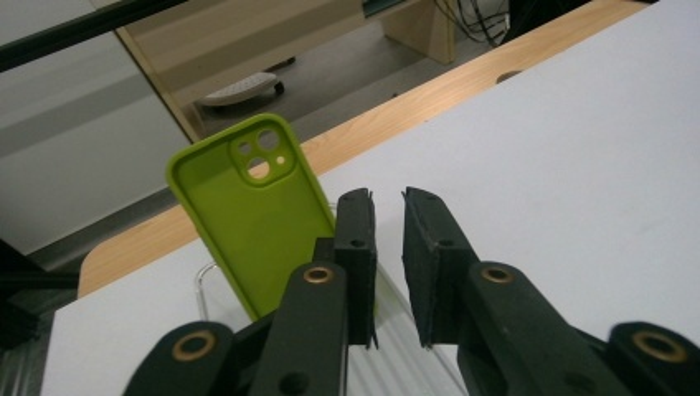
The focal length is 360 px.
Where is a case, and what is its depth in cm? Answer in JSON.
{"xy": [241, 208], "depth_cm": 21.8}
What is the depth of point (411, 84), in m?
1.639
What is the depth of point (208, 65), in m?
1.231
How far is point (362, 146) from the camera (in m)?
0.422
